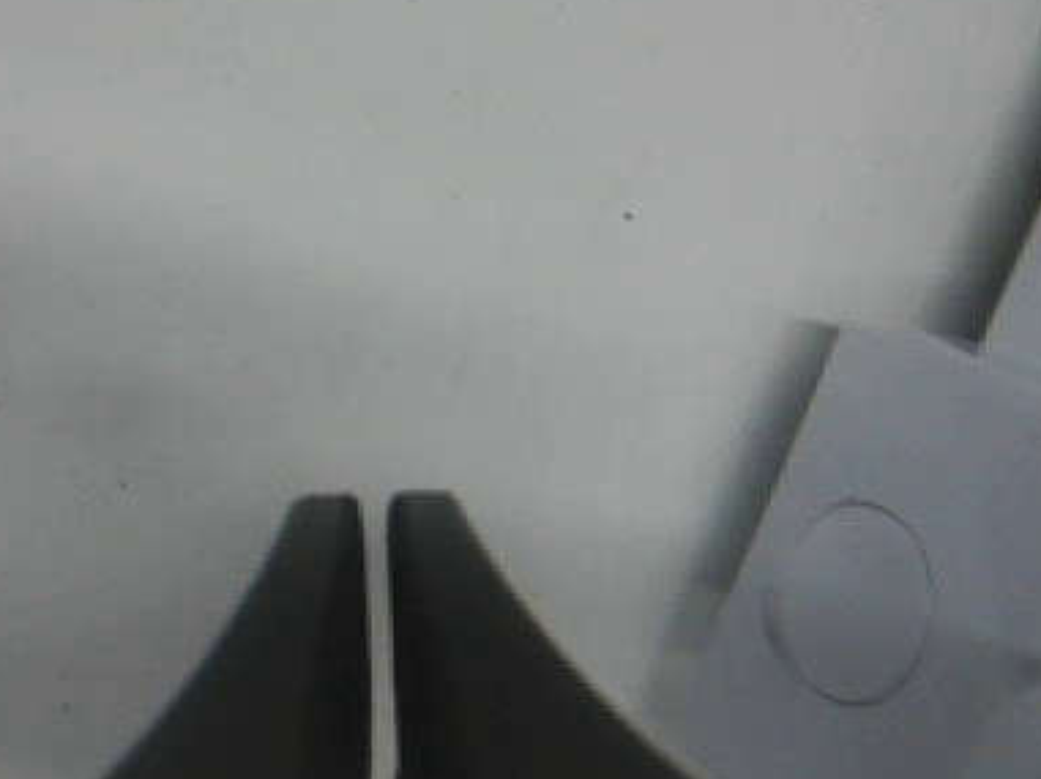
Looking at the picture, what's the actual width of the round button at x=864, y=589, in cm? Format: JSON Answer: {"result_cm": 3.0}
